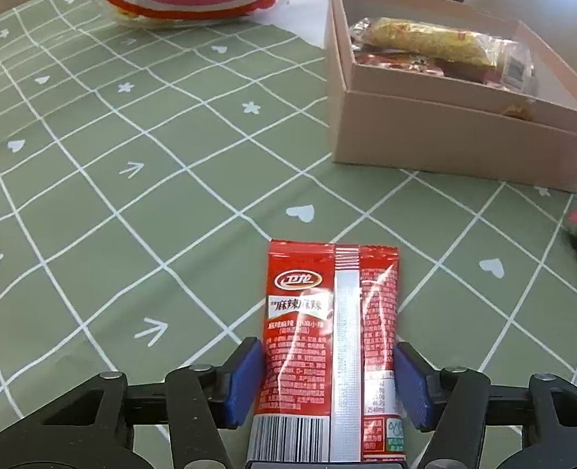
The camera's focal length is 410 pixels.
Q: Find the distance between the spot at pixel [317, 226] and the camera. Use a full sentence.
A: Looking through the camera, the spot at pixel [317, 226] is about 216 mm away.
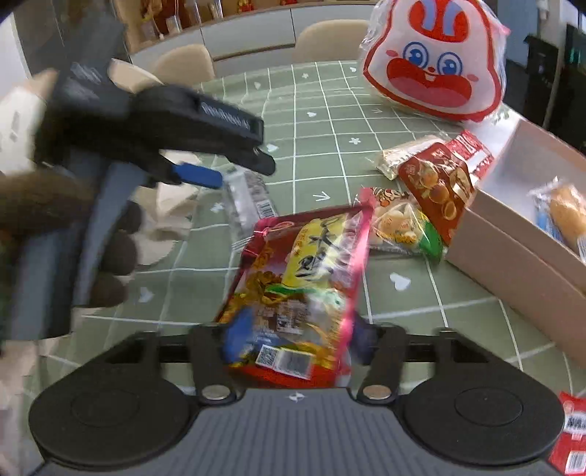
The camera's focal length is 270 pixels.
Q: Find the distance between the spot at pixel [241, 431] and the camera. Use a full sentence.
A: Looking through the camera, the spot at pixel [241, 431] is about 44 mm away.
